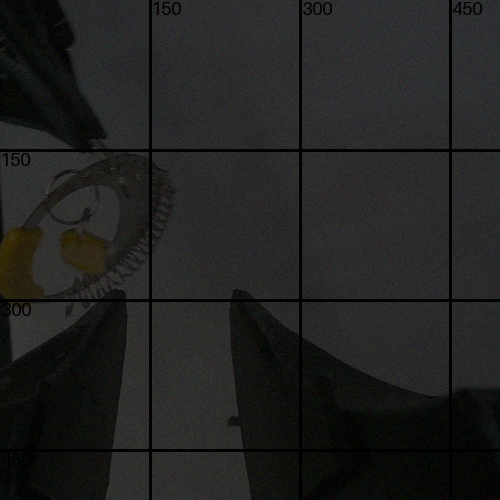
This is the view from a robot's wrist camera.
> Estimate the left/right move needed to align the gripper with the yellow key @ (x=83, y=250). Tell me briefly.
Approximately 0.044 meters to the left.
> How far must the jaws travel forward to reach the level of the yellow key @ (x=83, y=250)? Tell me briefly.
0.050 meters.
